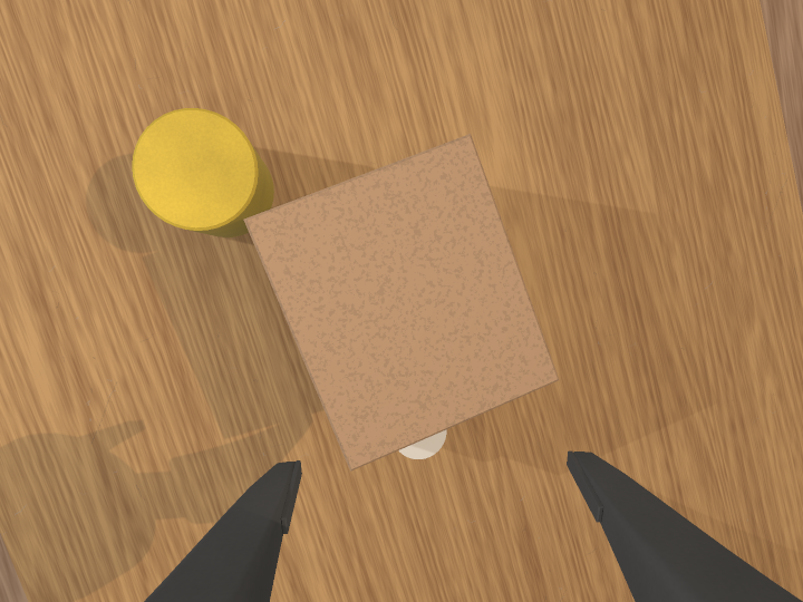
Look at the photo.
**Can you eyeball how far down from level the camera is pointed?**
81 degrees.

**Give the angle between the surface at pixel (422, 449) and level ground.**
0 degrees.

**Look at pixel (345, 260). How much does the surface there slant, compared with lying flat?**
0 degrees.

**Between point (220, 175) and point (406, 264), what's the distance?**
7.1cm.

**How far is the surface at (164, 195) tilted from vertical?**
90 degrees.

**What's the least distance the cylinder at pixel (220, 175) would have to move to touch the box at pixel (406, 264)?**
0.6cm.

